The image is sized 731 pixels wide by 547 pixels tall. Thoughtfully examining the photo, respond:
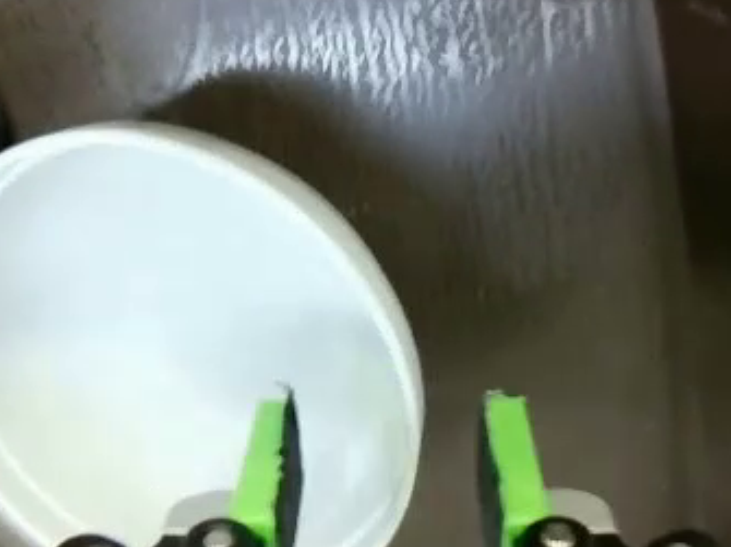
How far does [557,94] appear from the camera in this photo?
16.4cm

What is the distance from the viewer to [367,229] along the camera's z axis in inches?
7.27

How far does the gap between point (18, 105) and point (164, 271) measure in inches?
2.43

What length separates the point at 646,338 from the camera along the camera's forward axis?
0.594 ft

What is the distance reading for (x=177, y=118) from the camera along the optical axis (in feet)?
0.605

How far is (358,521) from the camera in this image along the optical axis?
16.5cm

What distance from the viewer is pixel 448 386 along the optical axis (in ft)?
0.644

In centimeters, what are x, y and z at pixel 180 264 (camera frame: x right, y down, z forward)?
(-4.4, -0.2, 18.4)

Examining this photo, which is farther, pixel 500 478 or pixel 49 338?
pixel 49 338

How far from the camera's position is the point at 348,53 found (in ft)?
0.558

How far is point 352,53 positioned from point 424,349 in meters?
0.073

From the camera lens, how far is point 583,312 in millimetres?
181

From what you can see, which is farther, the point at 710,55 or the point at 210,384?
the point at 210,384

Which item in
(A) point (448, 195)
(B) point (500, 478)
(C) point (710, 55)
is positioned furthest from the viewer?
(A) point (448, 195)

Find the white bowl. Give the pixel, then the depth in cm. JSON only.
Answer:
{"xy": [164, 343], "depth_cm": 19.3}

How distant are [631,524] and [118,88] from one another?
0.579 feet

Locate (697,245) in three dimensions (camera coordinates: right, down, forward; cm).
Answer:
(7.4, -0.6, 16.7)
